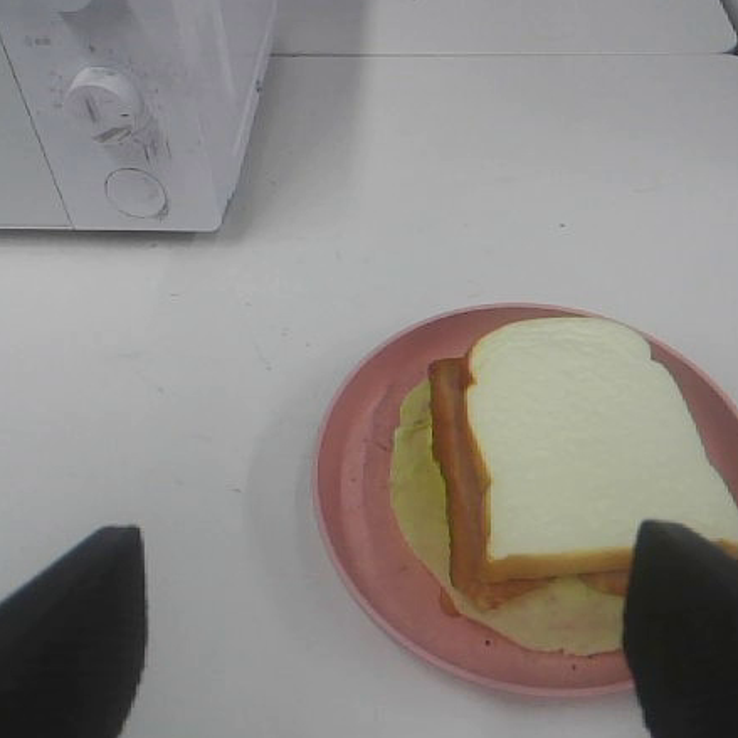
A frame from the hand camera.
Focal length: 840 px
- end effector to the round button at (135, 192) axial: 406 millimeters
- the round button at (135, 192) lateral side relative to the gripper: left
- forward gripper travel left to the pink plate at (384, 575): 216 millimeters
